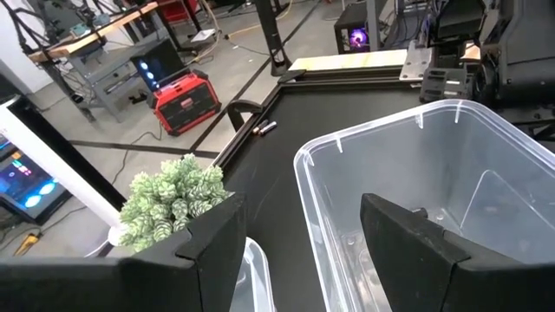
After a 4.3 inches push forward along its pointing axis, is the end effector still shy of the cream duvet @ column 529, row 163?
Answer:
I can't spot any cream duvet.
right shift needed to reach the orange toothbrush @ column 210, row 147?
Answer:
I can't spot any orange toothbrush.
